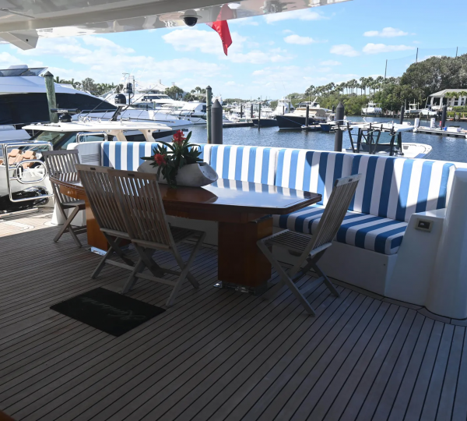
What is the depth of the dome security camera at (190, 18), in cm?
415.6
